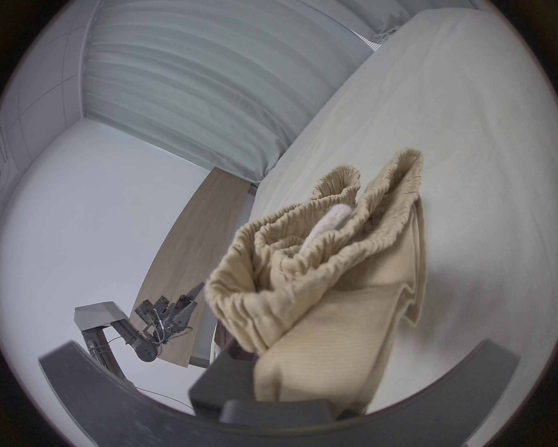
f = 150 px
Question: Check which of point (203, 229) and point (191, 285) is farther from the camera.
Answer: point (203, 229)

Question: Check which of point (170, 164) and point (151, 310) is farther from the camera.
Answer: point (170, 164)

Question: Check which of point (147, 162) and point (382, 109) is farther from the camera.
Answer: point (147, 162)

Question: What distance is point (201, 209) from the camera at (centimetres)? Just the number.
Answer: 106.8

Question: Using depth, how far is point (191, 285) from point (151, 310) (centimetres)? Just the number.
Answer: 55.0

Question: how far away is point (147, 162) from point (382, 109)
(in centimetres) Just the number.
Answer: 165.0

